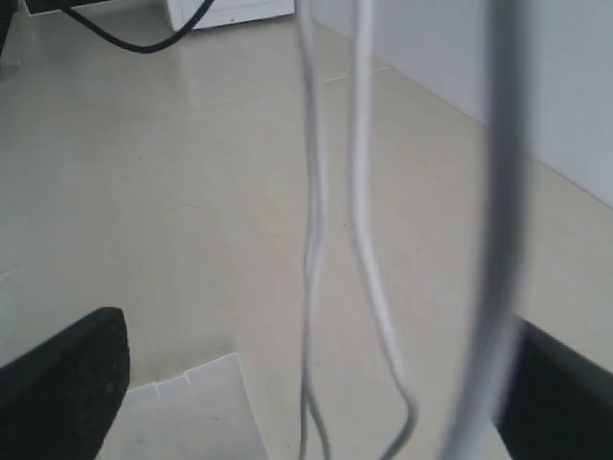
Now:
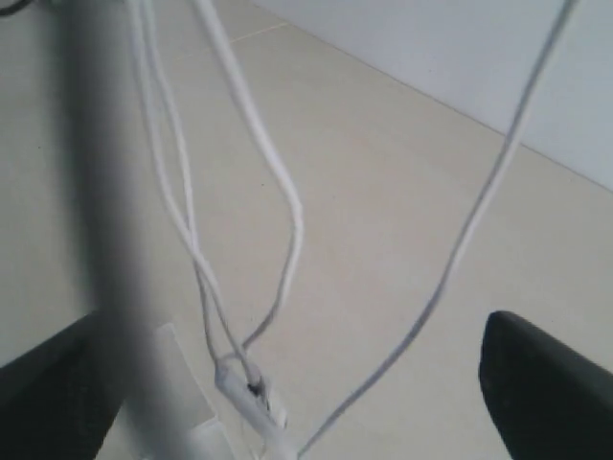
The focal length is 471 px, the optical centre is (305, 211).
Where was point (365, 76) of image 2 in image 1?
[462, 126]
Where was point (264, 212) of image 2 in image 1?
[343, 253]
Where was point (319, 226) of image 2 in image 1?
[397, 277]
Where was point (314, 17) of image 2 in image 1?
[416, 62]
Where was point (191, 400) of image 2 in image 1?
[246, 439]
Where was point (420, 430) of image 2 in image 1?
out of view
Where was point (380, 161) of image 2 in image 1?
[470, 218]
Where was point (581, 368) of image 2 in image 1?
on the gripper
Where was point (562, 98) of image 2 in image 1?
out of view
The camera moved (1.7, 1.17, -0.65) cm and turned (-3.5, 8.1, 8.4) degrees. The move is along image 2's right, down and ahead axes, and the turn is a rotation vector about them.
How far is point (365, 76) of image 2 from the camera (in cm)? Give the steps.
Same point in image 1: (462, 126)
Lens distortion: small
With the camera's turn undone = (462, 126) rotated by (3.5, -8.1, -8.4) degrees = (377, 83)
Disparity in x = 377 − 365 = 12 px
Pixels from centre = 377 − 305 = 72 px
Depth = (focal length × move right − pixels from centre × move ahead) ÷ disparity = (471 × 1.7 − 72 × (-0.65)) ÷ 12 = (800.7 − (-46.8)) ÷ 12 = 847.5 ÷ 12 = 70.6 cm
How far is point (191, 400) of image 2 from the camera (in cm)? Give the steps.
Same point in image 1: (246, 439)
Lens distortion: small
With the camera's turn undone = (246, 439) rotated by (3.5, -8.1, -8.4) degrees = (212, 420)
Disparity in x = 212 − 191 = 21 px
Pixels from centre = 212 − 305 = -93 px
Depth = (focal length × move right − pixels from centre × move ahead) ÷ disparity = (471 × 1.7 − (-93) × (-0.65)) ÷ 21 = (800.7 − 60.45) ÷ 21 = 740.25 ÷ 21 = 35.2 cm
